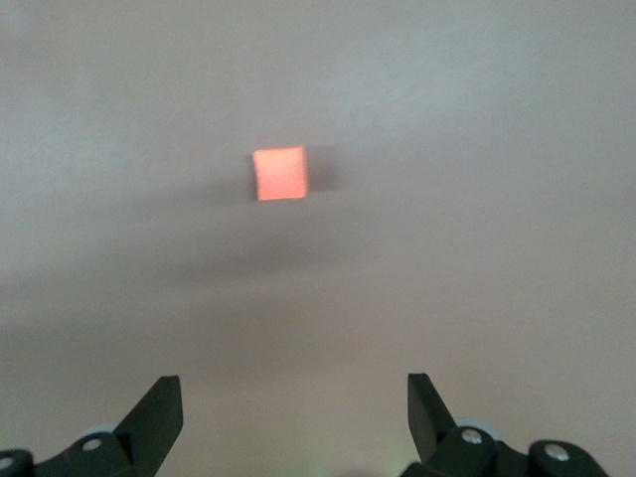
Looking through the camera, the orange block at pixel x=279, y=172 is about 498 mm away.
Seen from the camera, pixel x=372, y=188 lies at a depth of 550 mm.
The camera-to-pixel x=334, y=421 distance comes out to 661 mm.
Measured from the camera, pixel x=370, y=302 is 597 mm away.
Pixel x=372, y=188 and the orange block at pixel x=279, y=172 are 137 mm apart.
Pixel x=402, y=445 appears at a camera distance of 668 mm.
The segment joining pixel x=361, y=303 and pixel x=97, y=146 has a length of 455 mm.
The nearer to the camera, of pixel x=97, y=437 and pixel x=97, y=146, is pixel x=97, y=437.
